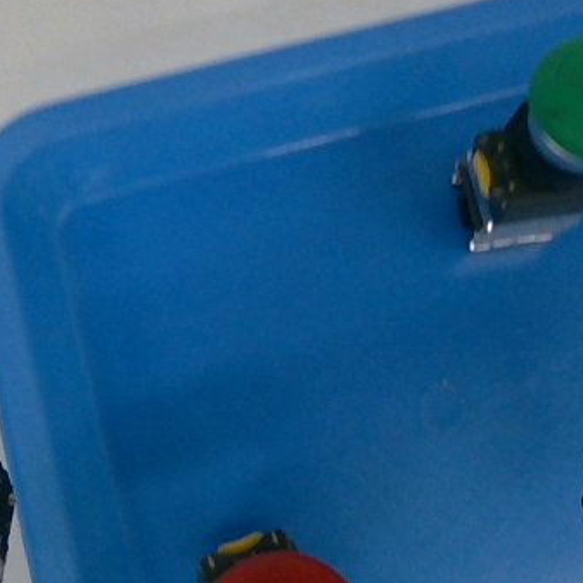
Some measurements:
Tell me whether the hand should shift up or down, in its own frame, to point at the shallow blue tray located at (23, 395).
Down.
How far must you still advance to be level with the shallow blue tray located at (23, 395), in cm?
9.5 centimetres.
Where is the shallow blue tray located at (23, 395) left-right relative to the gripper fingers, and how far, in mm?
75 millimetres to the left.
